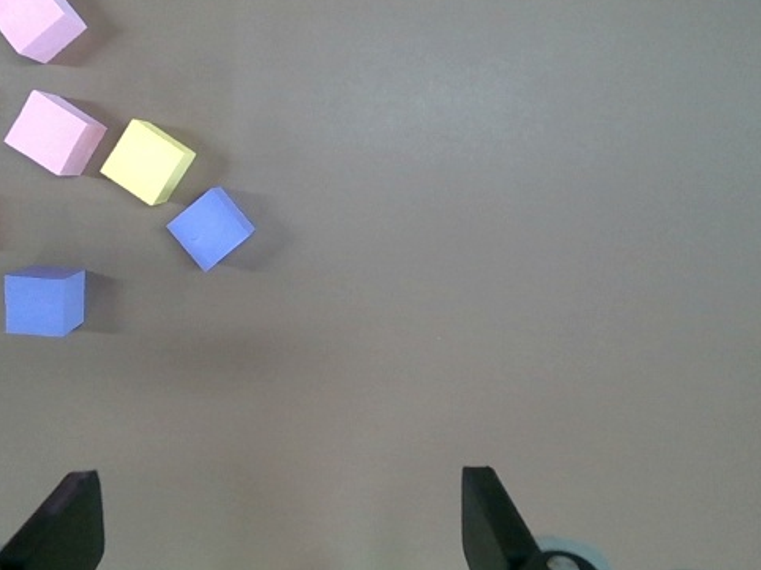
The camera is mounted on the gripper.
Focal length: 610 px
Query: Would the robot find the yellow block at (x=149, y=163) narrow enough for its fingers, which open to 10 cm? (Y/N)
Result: Y.
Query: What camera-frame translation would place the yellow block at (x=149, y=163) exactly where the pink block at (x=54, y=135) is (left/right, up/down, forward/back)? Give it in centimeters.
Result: Left by 9.2 cm / up by 2.8 cm / back by 0.3 cm.
